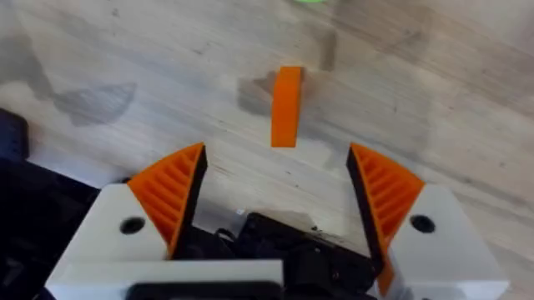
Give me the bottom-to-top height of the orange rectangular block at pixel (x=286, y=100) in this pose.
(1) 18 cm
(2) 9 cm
2
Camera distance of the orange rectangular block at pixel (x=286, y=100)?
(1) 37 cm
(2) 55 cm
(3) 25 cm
3
